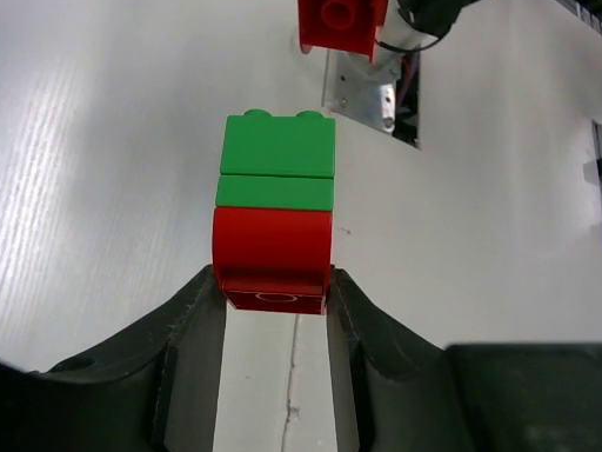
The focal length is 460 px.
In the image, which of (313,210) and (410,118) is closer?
(313,210)

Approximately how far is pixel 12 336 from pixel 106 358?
0.26 meters

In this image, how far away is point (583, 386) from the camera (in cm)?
3.2

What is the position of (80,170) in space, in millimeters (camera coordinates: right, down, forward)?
(-161, -41, 332)

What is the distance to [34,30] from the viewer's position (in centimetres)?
33.8

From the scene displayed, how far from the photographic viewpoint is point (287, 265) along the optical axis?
0.405 ft

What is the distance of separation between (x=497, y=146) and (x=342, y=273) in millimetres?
532

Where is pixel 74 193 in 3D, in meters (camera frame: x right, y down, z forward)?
(-0.162, -0.023, 0.326)

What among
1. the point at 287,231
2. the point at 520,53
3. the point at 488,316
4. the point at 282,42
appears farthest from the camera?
the point at 520,53

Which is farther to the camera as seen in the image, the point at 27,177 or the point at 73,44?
the point at 73,44

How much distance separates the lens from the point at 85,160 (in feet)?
1.10

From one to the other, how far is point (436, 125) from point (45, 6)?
0.41 m

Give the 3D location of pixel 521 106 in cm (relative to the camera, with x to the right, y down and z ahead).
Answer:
(31.2, -16.9, 65.0)

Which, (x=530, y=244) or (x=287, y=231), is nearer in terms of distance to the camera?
(x=287, y=231)

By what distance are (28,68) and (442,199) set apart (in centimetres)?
41.2

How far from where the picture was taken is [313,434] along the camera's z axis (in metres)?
0.37

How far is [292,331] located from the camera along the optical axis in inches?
15.33

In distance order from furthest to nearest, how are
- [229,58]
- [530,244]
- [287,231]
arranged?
1. [530,244]
2. [229,58]
3. [287,231]

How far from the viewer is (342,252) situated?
0.43 meters

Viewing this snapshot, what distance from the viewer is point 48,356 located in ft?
0.97

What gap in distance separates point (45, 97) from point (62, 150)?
4.2cm

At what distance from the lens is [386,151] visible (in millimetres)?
489

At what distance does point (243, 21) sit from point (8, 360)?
34.6cm
